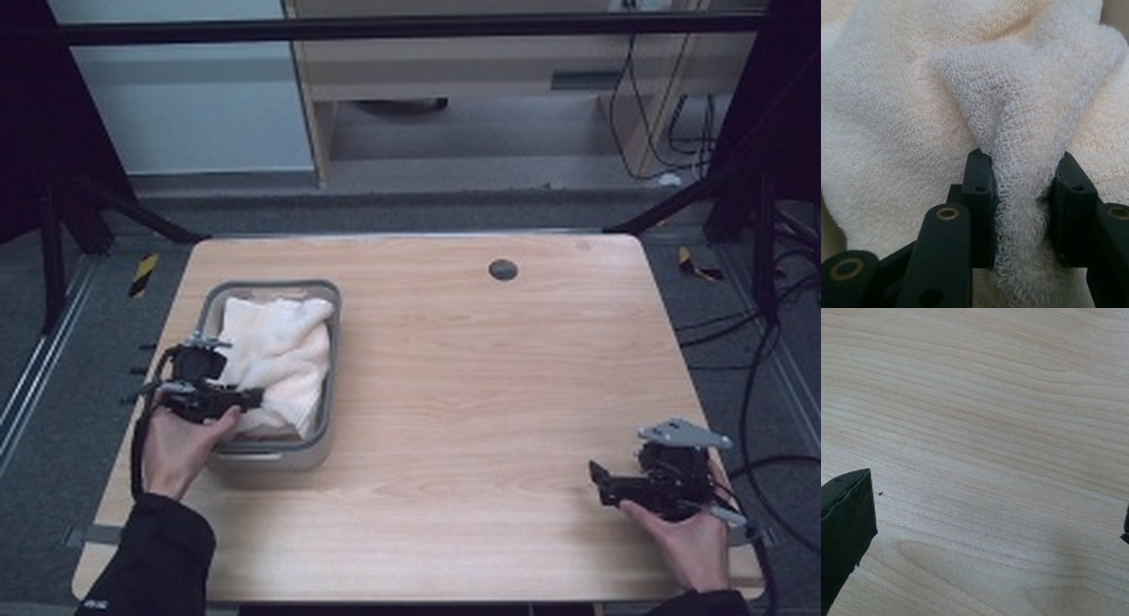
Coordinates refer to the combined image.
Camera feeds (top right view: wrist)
[request] Is the towel seen at (x=993, y=109) less than 6 cm out from the lens? True or false?
[reply] false
[request] How far does the spot at (x=1050, y=272) lie from the point of view of this shot?
[reply] about 7.9 cm
[request] The spot at (x=1113, y=269) further away than the spot at (x=946, y=63)? True or false?
[reply] false
[request] Along the camera's depth axis, how much farther is the spot at (x=894, y=200) than the spot at (x=1029, y=83)?
[reply] about 2.0 cm
[request] Straight-line distance, the spot at (x=856, y=122) to the spot at (x=894, y=200)?
[reply] about 3.4 cm
[request] does the camera sit more than 4 cm from the spot at (x=985, y=170)
True or false?
[reply] true
[request] Find the distance between the spot at (x=856, y=122) and the camera.
[reply] about 11.1 cm
[request] How far is it from the towel seen at (x=993, y=109) over to the spot at (x=946, y=63)?
[reply] about 2.8 cm
